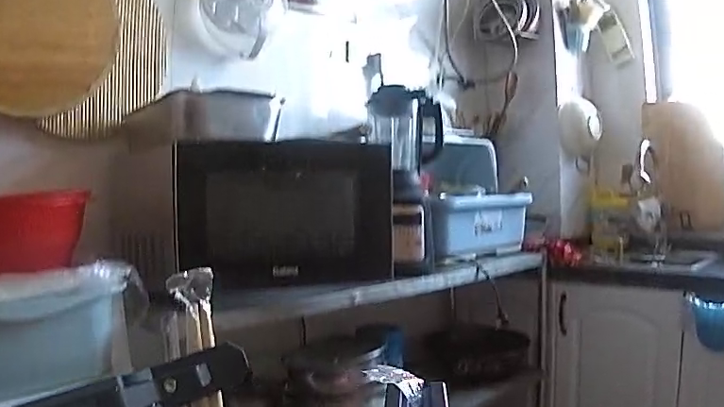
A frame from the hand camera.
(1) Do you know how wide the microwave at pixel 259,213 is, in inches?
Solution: 9.7 in or so.
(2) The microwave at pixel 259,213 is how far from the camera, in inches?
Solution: 37.3 in.
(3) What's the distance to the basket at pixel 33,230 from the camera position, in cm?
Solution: It's roughly 73.6 cm from the lens.
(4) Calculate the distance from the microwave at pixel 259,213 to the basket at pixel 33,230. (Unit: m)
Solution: I get 0.379 m.
